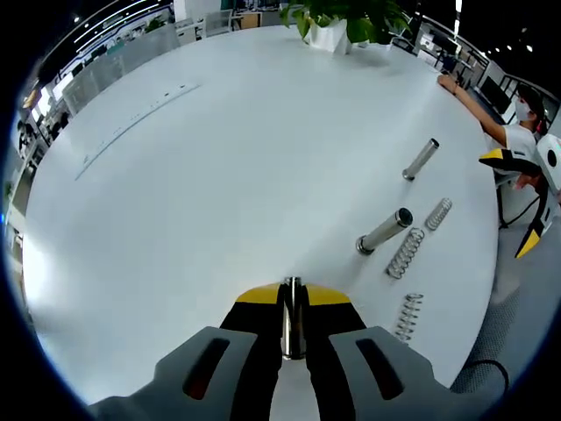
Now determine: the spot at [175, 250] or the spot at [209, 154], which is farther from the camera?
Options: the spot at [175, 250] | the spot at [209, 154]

the spot at [209, 154]

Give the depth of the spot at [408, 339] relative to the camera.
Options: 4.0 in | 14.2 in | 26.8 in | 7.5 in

4.0 in

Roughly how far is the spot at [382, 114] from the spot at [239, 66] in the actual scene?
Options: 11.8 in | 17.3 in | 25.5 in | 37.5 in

11.8 in

